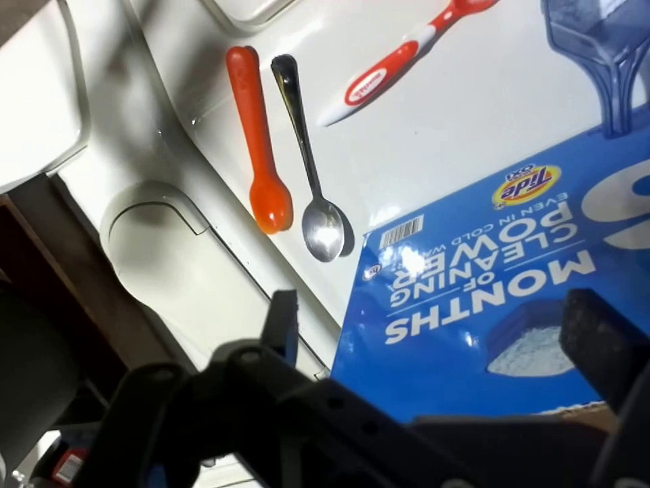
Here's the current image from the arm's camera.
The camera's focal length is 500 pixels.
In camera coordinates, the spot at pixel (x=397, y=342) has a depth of 11.2 inches.
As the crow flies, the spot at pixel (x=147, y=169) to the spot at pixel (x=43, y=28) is 6.9 inches.
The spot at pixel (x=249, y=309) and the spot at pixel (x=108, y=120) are 8.8 inches apart.
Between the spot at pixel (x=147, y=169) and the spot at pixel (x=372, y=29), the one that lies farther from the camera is the spot at pixel (x=147, y=169).
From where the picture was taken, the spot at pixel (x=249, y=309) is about 20.3 inches away.
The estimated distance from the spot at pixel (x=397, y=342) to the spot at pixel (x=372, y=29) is 8.9 inches.
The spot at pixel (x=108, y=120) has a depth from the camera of 18.2 inches.
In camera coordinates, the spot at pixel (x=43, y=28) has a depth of 19.1 inches.
